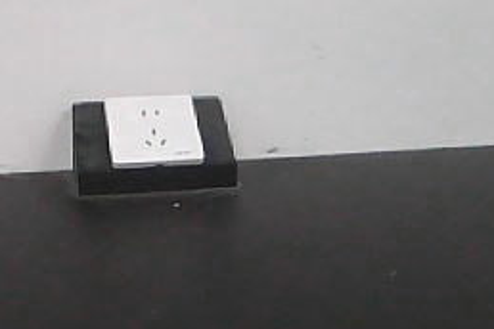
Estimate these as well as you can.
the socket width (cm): 8.5
